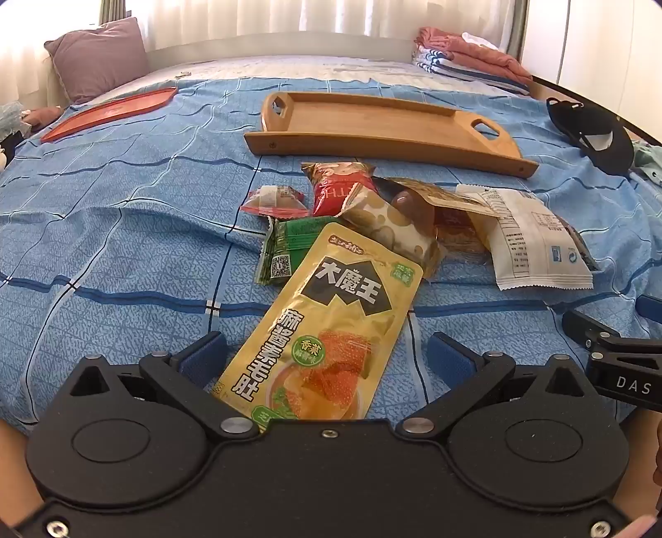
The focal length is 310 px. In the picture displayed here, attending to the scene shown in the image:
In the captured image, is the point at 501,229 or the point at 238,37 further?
the point at 238,37

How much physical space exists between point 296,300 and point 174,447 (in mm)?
110

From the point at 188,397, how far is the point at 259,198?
0.159m

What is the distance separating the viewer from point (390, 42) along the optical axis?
1.374 meters

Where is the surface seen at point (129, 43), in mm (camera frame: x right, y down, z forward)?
(-1019, -1101, 1017)

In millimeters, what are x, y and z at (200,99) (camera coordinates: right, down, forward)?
(-268, -333, 538)

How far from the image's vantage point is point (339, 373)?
13.4cm

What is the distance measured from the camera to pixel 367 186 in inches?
8.33

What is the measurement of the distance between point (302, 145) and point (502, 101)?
831 millimetres

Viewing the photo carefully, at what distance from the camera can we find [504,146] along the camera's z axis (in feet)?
1.229

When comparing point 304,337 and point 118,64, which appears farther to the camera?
point 118,64

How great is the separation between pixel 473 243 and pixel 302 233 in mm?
126

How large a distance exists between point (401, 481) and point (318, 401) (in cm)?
8.6

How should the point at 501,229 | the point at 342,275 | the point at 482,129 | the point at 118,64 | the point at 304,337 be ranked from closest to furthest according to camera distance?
the point at 304,337, the point at 342,275, the point at 501,229, the point at 482,129, the point at 118,64

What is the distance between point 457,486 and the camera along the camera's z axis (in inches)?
1.62

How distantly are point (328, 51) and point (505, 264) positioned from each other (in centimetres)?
166.6

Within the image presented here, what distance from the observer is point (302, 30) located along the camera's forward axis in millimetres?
1296

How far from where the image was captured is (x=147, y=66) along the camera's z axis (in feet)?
4.051

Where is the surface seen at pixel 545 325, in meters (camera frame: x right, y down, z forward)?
(0.138, 0.041, 0.161)

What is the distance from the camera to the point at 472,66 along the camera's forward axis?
1.118 metres

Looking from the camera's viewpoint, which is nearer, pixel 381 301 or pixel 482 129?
pixel 381 301

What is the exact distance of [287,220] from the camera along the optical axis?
0.186 meters

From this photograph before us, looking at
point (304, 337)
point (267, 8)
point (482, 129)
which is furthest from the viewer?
point (267, 8)
